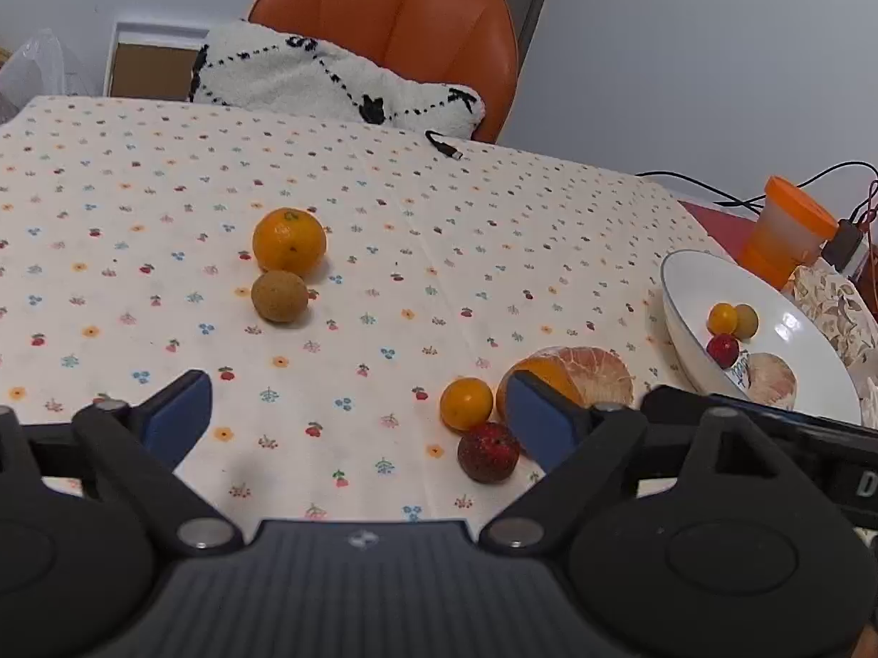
Question: Imagine walking toward the camera from a point far beyond both objects along its line of sight. Which would you reach first, the dark red fruit at pixel (488, 453) or the orange chair at pixel (403, 12)? Return JSON.
Answer: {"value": "the orange chair"}

Question: Under the rule 'ignore the orange chair at pixel (403, 12) unless it is the nearer of it and the brown kiwi at pixel (280, 297) to the lens', is the orange chair at pixel (403, 12) ignored? Return JSON.
Answer: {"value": "yes"}

Question: Hit the brown kiwi at pixel (280, 297) sideways toward the farthest side edge of the frame. Which way is that, right or left? Return JSON.
Answer: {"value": "right"}

